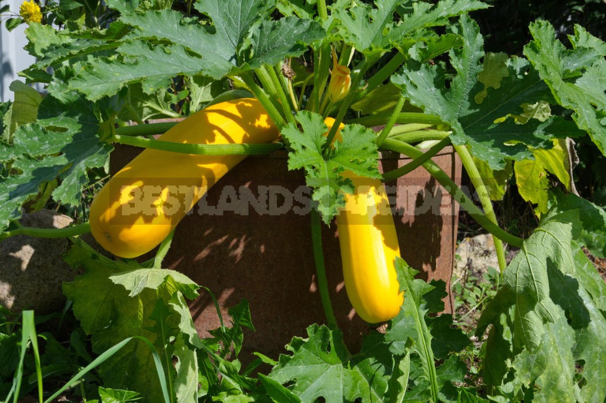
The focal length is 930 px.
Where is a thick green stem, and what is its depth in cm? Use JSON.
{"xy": [200, 147], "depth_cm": 115.2}
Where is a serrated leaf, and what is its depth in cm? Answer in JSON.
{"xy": [491, 106], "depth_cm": 114.5}
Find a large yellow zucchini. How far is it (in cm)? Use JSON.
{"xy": [370, 249], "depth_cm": 119.8}
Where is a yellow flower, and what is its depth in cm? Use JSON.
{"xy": [338, 80], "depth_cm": 118.1}
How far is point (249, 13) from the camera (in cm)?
112.7
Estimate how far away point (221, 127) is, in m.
1.23
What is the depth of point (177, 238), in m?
1.27
